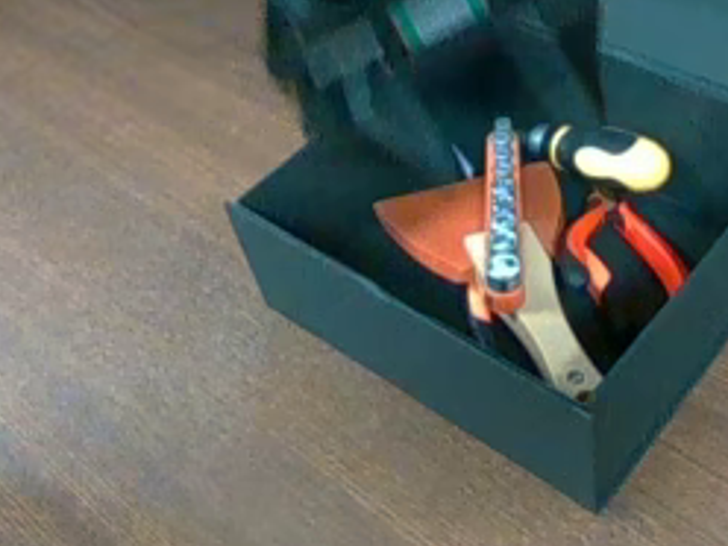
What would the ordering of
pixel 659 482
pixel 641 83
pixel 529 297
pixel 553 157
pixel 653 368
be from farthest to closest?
pixel 553 157 > pixel 641 83 > pixel 529 297 > pixel 659 482 > pixel 653 368

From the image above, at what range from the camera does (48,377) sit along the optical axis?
50.7 centimetres

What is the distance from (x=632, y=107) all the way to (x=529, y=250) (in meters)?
0.100

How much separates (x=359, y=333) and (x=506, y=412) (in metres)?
0.086

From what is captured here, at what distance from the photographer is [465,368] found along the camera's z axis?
385 millimetres

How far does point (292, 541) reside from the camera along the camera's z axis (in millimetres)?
419

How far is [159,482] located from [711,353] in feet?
0.855

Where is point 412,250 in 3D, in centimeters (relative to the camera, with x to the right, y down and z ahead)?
(2.6, -1.1, 48.1)

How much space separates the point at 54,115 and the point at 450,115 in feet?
0.891

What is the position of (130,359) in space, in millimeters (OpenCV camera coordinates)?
(-115, 44, 504)

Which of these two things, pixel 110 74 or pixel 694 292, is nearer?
pixel 694 292

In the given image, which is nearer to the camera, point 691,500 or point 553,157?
point 691,500

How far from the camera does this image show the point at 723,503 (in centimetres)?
38.6

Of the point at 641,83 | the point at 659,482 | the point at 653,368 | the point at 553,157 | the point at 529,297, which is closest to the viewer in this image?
the point at 653,368

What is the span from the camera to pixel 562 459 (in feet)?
1.251

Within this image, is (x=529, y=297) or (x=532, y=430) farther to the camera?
(x=529, y=297)

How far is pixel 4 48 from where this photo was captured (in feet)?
2.359

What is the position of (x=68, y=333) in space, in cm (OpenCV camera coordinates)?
(-15.1, 3.1, 52.5)

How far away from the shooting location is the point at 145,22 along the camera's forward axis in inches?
27.92

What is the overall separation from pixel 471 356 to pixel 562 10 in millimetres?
139

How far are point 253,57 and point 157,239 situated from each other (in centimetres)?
16.7

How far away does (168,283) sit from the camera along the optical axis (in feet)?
1.750

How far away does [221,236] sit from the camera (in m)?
0.550
